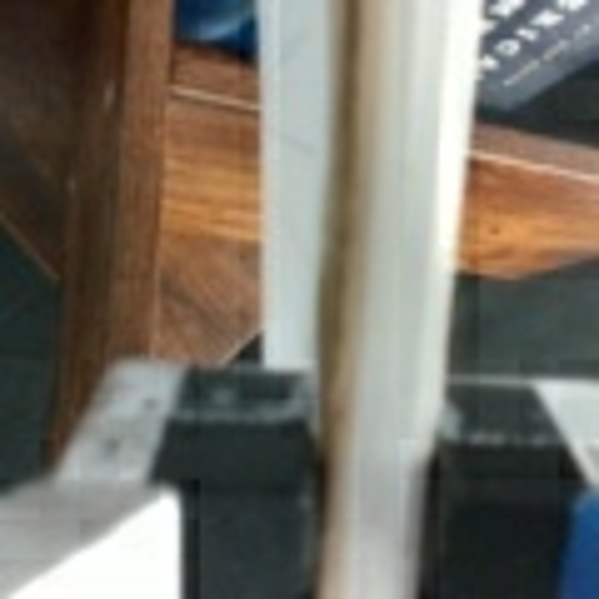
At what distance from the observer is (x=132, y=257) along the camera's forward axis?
0.208 metres

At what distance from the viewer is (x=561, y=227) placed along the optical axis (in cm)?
34.5

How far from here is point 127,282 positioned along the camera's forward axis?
0.677 feet

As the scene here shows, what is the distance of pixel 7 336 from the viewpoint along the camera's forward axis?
596 millimetres

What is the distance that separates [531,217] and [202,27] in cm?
18.5

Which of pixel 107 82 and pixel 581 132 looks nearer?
pixel 107 82

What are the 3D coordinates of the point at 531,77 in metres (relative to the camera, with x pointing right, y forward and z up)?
(0.117, 0.429, 0.138)

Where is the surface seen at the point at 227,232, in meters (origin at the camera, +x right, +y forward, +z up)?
(-0.047, 0.370, 0.045)

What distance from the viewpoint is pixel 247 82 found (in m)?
0.228

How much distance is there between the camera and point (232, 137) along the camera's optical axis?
250 millimetres

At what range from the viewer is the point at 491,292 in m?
0.603

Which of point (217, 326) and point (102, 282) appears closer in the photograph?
point (102, 282)

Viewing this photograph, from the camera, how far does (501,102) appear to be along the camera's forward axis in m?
0.456

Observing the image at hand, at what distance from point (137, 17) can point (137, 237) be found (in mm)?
64

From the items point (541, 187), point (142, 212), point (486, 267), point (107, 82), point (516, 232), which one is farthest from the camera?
point (486, 267)

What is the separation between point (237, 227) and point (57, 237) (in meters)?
0.082

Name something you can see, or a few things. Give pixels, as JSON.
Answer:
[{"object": "notebook", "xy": [361, 252]}]

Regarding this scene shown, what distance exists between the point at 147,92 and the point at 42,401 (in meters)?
0.443
